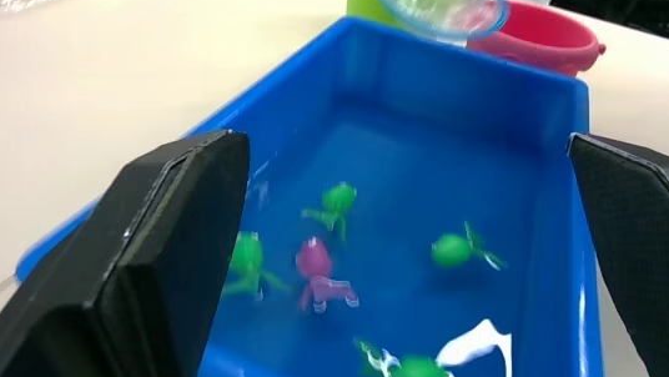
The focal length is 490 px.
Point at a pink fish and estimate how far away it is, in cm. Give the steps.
Pixel: (315, 265)
Opposite edges: (318, 239), (329, 299)
Apparent size = √((329 - 318)² + (299 - 239)²) = 61 px
True size ≈ 2.8 cm
Depth = focal length × true size / apparent size = 490 × 2.8 / 61 = 22.5 cm
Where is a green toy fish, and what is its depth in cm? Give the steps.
Pixel: (337, 199)
Opposite edges: (324, 224), (348, 185)
Apparent size = √((348 - 324)² + (224 - 185)²) = 46 px
True size ≈ 2.6 cm
Depth = focal length × true size / apparent size = 490 × 2.6 / 46 = 27.7 cm
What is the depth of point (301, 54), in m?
0.308
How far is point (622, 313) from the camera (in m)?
0.080
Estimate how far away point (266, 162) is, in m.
0.291
